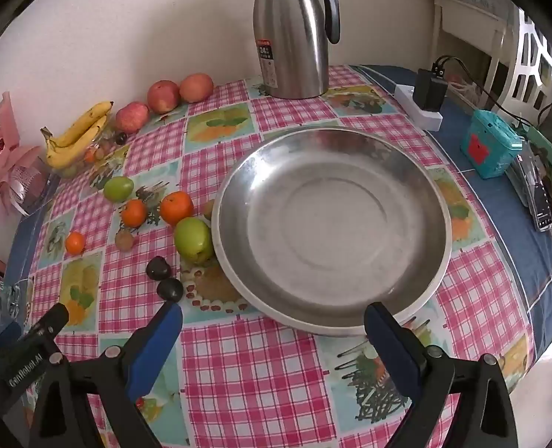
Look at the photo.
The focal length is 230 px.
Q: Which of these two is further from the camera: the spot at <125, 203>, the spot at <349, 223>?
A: My answer is the spot at <125, 203>.
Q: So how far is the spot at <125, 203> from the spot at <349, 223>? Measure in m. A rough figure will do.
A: ~0.31 m
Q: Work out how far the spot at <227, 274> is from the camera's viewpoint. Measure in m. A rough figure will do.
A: It's roughly 0.18 m from the lens.
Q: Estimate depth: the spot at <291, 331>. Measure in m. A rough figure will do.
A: 0.18 m from the camera.
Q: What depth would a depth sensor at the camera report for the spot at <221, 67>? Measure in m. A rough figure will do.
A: I'd estimate 0.42 m.
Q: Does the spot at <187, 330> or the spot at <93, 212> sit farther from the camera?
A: It would be the spot at <93, 212>.
